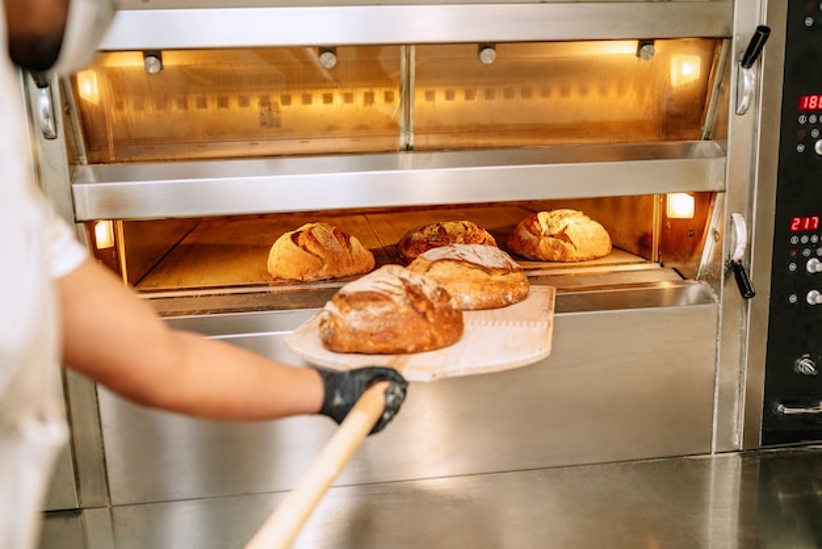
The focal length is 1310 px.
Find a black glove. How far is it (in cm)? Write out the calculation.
Pixel: (355, 389)
Edge pixels: (324, 394), (405, 392)
Span in the image = √((405 - 324)² + (394 - 392)²) = 81 px
True span ≈ 11.2 cm
Depth = focal length × true span / span in the image = 1310 × 11.2 / 81 = 181.1 cm
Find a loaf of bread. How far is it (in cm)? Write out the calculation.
Pixel: (390, 315)
Edge pixels: (318, 319), (461, 310)
Span in the image = √((461 - 318)² + (319 - 310)²) = 143 px
True span ≈ 23.1 cm
Depth = focal length × true span / span in the image = 1310 × 23.1 / 143 = 211.6 cm
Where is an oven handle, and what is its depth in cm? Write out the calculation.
Pixel: (749, 71)
Edge pixels: (739, 114), (760, 25)
Span in the image = √((760 - 739)² + (114 - 25)²) = 91 px
True span ≈ 17.1 cm
Depth = focal length × true span / span in the image = 1310 × 17.1 / 91 = 246.2 cm
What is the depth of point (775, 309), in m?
2.554
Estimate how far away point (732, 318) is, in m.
2.550
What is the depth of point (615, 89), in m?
2.539
